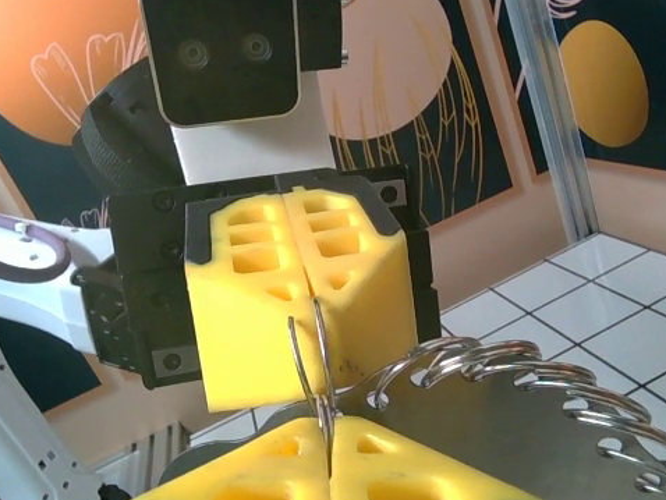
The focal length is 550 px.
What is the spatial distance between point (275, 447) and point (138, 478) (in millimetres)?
765

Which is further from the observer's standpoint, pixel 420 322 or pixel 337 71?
pixel 337 71

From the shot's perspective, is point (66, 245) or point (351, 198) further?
point (66, 245)

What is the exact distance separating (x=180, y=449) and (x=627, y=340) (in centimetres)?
60.0

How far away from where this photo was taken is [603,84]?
755 millimetres

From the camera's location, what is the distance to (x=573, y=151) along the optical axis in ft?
2.834

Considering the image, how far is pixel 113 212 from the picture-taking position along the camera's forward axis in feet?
0.530

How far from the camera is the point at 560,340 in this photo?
0.680 metres

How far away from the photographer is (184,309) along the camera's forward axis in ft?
0.572

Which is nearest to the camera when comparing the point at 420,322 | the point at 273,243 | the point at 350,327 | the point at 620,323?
the point at 350,327

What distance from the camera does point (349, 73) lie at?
0.774 meters

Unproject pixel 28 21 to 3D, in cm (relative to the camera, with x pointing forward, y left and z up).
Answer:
(65.2, 37.0, 27.7)

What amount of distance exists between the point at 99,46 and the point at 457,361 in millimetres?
706

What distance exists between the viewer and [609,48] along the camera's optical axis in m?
0.715

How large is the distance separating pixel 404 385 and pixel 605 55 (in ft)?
2.486

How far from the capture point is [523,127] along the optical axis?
861 millimetres

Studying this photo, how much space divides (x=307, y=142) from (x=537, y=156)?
787 mm

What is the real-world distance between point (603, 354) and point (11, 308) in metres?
0.593

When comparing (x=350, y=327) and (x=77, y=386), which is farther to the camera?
(x=77, y=386)

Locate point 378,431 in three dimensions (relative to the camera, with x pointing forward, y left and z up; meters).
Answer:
(0.084, -0.007, -0.028)

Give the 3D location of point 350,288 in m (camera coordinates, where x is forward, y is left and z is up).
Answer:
(0.108, -0.003, -0.008)

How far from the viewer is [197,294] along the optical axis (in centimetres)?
11.6

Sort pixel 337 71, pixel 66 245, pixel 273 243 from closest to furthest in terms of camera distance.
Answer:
pixel 273 243 < pixel 66 245 < pixel 337 71
